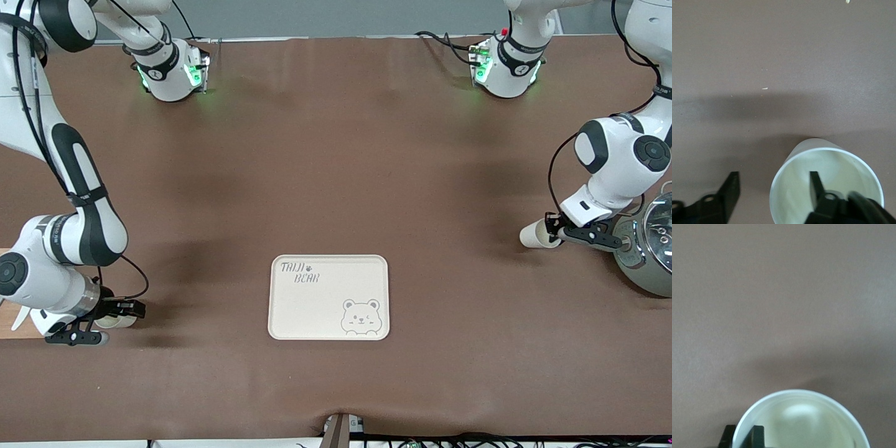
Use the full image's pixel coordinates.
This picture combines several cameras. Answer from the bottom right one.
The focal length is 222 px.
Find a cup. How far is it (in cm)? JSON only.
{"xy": [813, 435], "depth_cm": 18.9}
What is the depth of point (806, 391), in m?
0.147
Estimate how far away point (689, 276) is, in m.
0.214
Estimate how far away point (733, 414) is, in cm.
21.1
